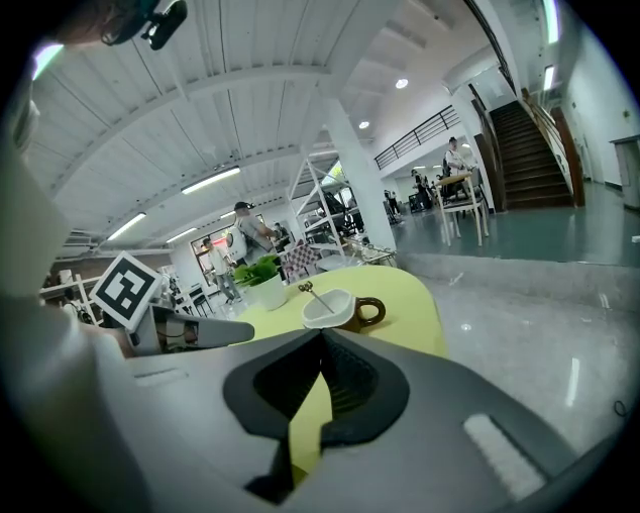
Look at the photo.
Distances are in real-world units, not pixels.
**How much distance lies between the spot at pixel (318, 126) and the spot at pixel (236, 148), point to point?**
Somewhere around 151 cm.

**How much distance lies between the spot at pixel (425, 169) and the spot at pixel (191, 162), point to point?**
Somewhere around 742 cm.

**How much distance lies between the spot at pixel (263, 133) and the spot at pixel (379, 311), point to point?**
Somewhere around 312 cm.

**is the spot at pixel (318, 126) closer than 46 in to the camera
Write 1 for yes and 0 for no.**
0

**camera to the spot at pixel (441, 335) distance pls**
17 cm from the camera.

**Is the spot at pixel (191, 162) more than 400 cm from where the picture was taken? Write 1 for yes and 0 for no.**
0

